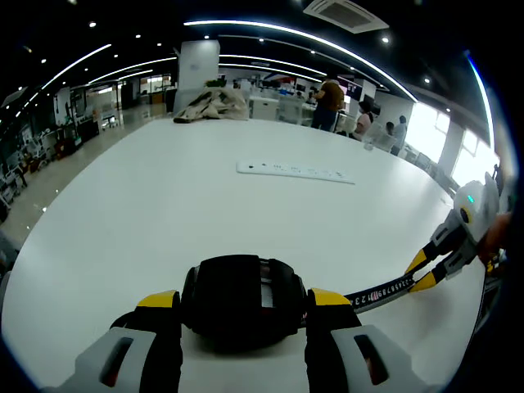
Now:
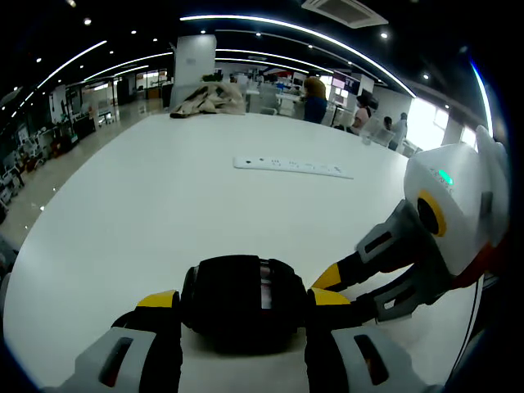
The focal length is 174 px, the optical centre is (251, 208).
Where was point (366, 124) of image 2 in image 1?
[368, 129]
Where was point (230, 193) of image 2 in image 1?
[232, 197]
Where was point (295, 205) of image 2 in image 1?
[297, 210]
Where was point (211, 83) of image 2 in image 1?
[215, 89]
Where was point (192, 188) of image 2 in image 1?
[195, 192]
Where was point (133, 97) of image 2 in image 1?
[136, 101]
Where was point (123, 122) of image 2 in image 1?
[126, 126]
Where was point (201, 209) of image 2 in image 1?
[204, 212]
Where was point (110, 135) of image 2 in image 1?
[114, 139]
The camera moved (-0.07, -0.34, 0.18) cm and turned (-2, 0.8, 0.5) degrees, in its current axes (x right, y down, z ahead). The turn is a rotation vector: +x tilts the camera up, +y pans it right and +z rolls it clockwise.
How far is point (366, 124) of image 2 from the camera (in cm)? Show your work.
Same point in image 1: (368, 129)
Lens distortion: too large to triangulate
Depth ≈ 217.7 cm
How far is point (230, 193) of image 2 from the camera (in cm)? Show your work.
Same point in image 1: (232, 197)
Lens distortion: small
Corrected for the turn = (232, 197) rotated by (2, -0.8, -0.5) degrees = (229, 191)
Parallax in y = 191 - 193 = -2 px, too small to triangulate
Depth ≈ 27.5 cm
